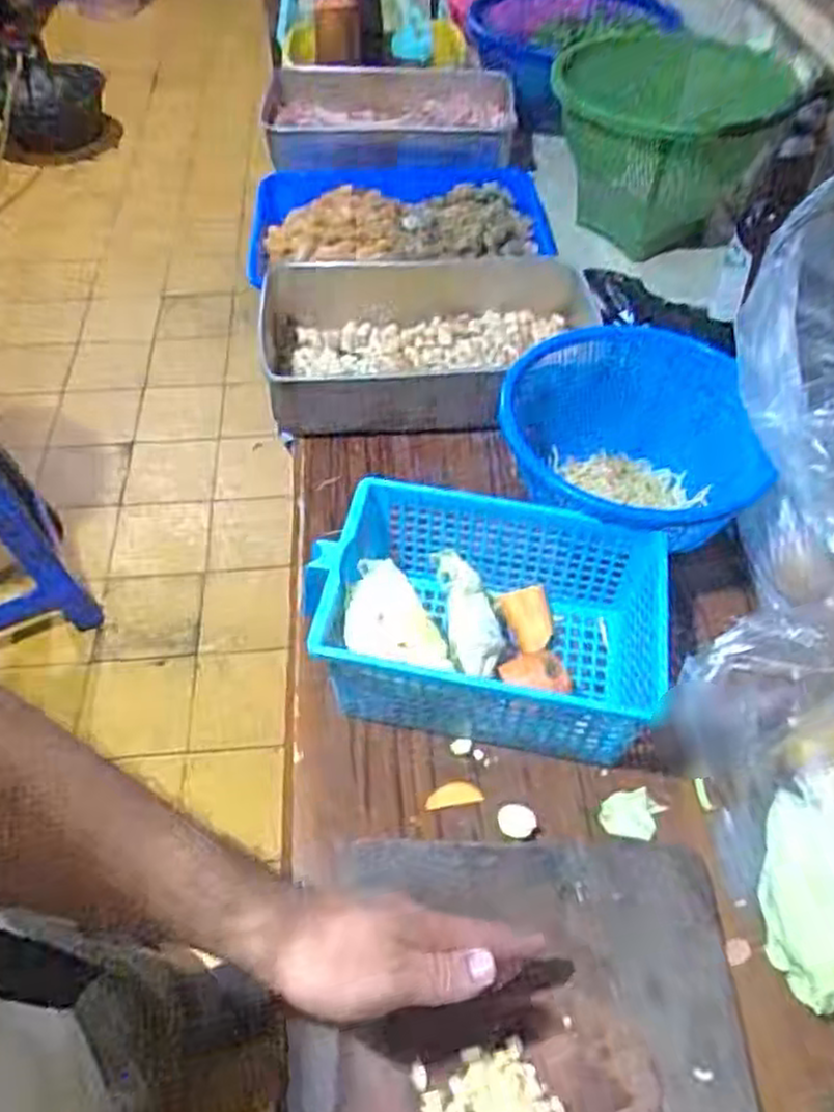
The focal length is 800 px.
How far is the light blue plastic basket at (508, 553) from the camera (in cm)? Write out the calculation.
Endpoints: (305, 585), (669, 654)
True size ≈ 28.6 cm
Apparent size = √((669 − 305)² + (654 − 585)²) = 370 px
Depth = focal length × true size / apparent size = 800 × 28.6 / 370 = 61.8 cm
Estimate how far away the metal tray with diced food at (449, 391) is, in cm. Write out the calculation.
Endpoints: (259, 334), (600, 321)
True size ≈ 35.7 cm
Apparent size = √((600 − 259)² + (334 − 321)²) = 341 px
Depth = focal length × true size / apparent size = 800 × 35.7 / 341 = 83.8 cm
